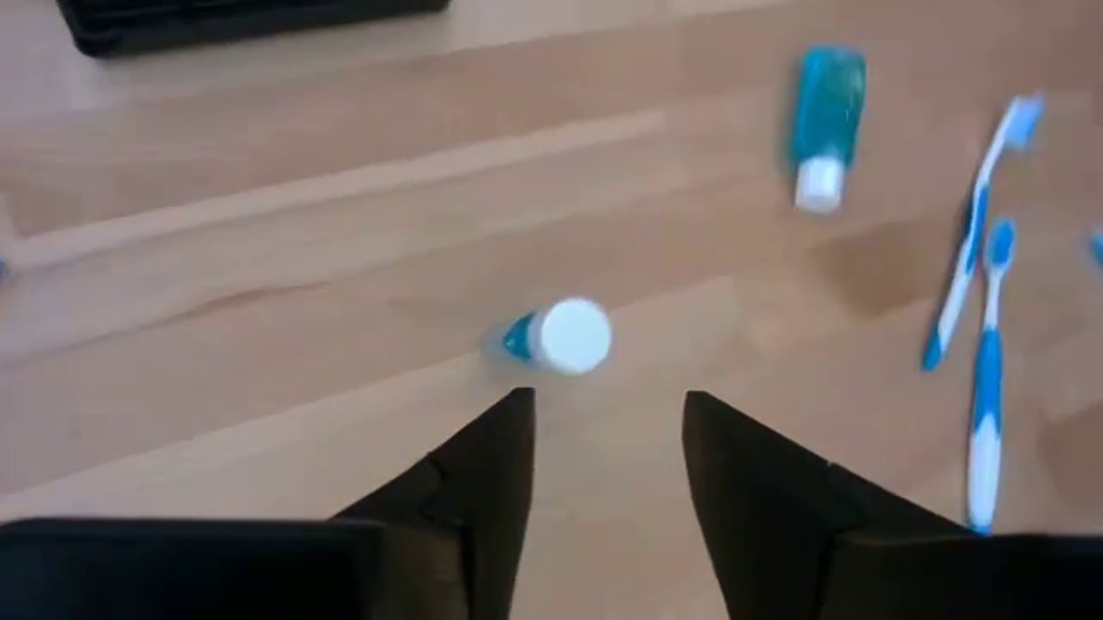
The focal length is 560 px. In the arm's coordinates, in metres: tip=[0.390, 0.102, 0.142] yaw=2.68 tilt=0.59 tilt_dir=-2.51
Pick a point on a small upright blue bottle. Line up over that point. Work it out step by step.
Small upright blue bottle: pixel (555, 338)
Going straight down, the gripper lands at: (483, 413)
Gap right in the image ≈ 0.007 m
Gap up in the image ≈ 0.022 m
Image right, in the arm's axes = (cos(yaw), sin(yaw)) = (cos(2.68), sin(2.68)) = (-0.895, 0.445)
Image up, in the arm's axes = (-sin(yaw), cos(yaw)) = (-0.445, -0.895)
Move = gap right * image right + gap up * image up = 0.007 * (-0.895, 0.445) + 0.022 * (-0.445, -0.895) = (-0.016, -0.017) m
Goal = tip + move = (0.390, 0.102) + (-0.016, -0.017) = (0.374, 0.085) m
Distance to move = sqrt((-0.016)^2 + (-0.017)^2) = 0.023 m
Lined up already (within 0.02 m)? 0.023 >= 0.02, so no
